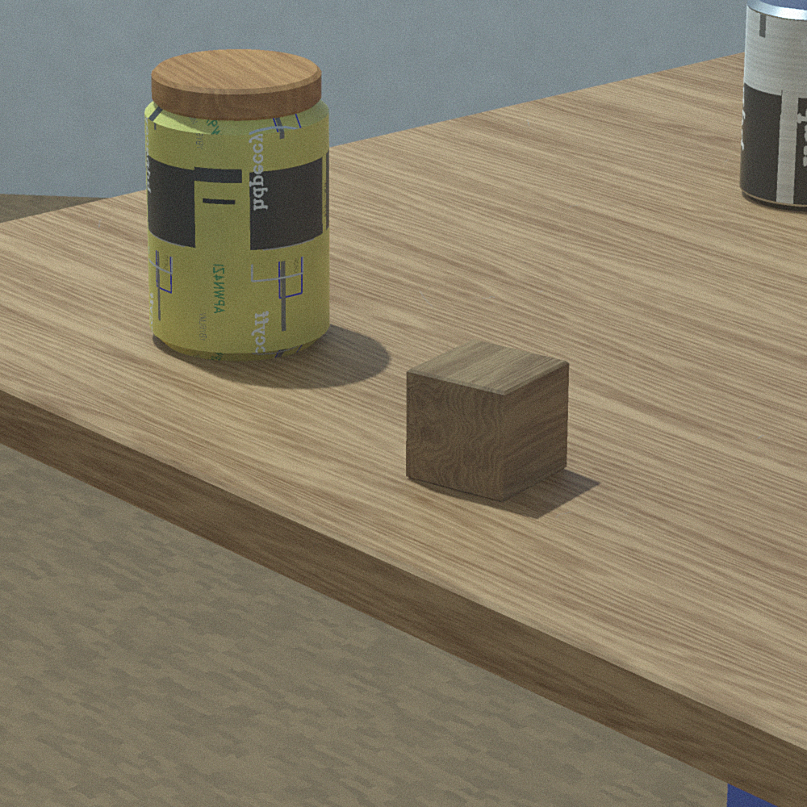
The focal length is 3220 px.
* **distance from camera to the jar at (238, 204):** 5 ft
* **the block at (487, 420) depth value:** 4 ft
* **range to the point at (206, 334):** 5 ft
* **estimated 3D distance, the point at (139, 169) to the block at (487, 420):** 12 ft
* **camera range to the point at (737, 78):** 7 ft
